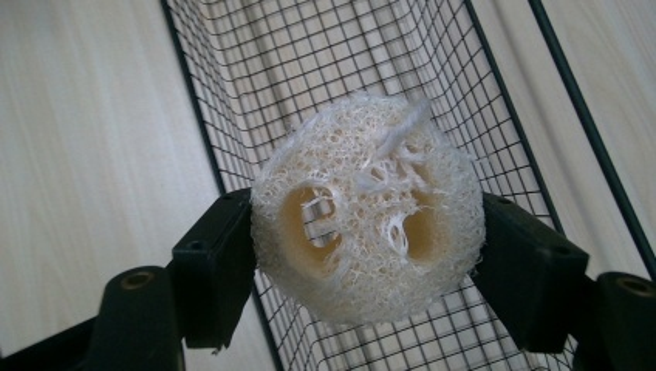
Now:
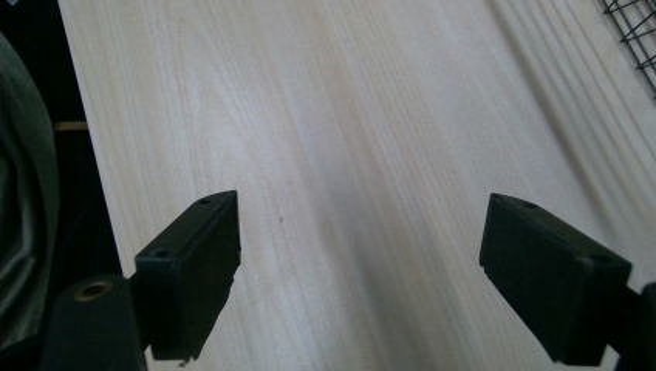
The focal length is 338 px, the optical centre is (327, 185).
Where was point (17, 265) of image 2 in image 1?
out of view
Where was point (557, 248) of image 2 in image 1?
on the gripper
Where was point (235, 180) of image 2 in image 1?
out of view
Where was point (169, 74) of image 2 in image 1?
[35, 303]
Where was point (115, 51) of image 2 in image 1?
out of view
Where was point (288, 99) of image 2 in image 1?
hidden
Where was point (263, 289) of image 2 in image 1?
out of view
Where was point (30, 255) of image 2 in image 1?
out of view
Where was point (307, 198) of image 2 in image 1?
out of view
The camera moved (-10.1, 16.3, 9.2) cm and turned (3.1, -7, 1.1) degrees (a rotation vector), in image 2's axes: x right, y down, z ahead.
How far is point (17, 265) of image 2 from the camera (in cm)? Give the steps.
Same point in image 1: out of view, so can't triangulate
Depth by eye ≈ 24.1 cm
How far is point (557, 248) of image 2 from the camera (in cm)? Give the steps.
Same point in image 1: it moves with the camera, so can't triangulate
Depth by eye ≈ 6.9 cm
